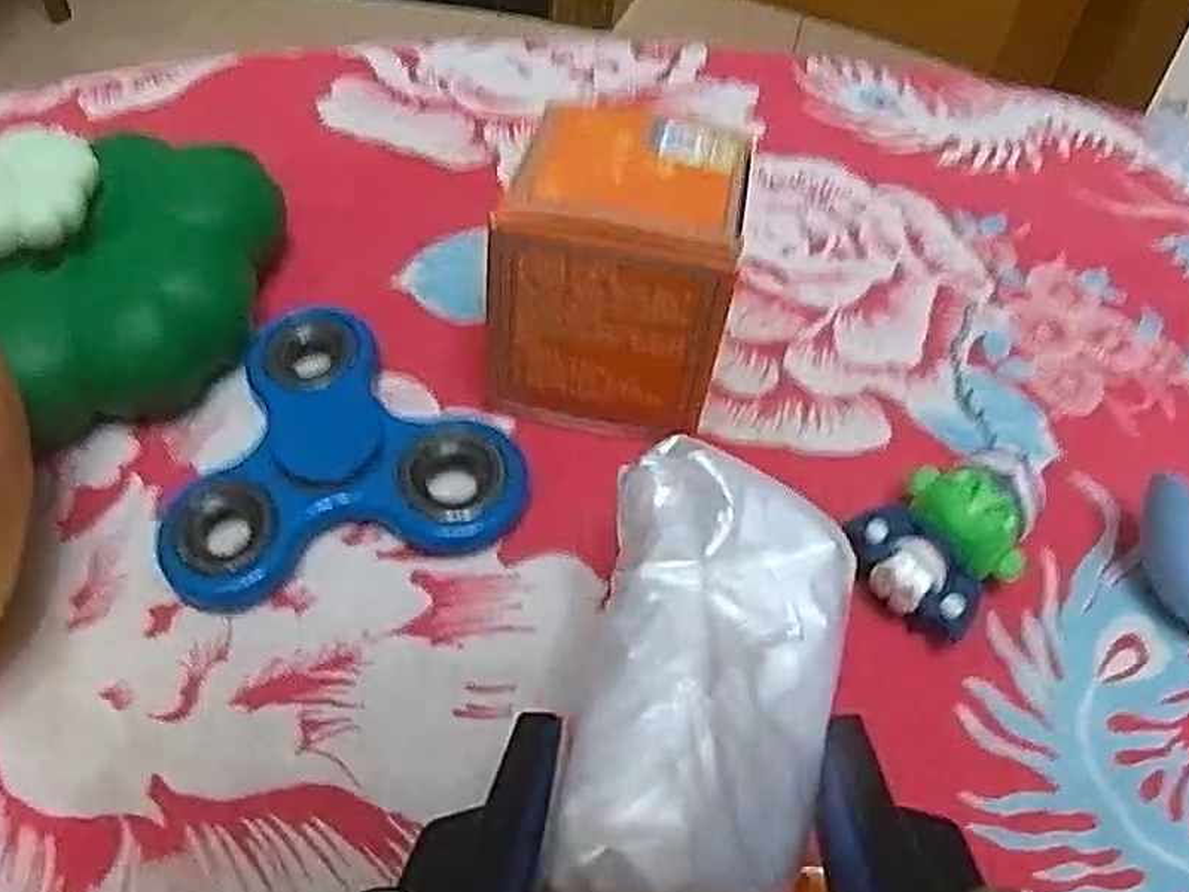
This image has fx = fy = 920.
- Give me the longest visible dimension of the orange box. I need it in centimetres.
- 6.3 cm.
- Can you estimate how wide the orange box actually is? I need it in centimetres.
- 4.3 cm.
- Who's farther from the camera here, the orange box or the cloth near column 1154, row 337?
- The cloth.
- How far is the green clover toy near column 112, row 323 from me, looking through this camera? I need it in centimetres.
- 15.5 cm.
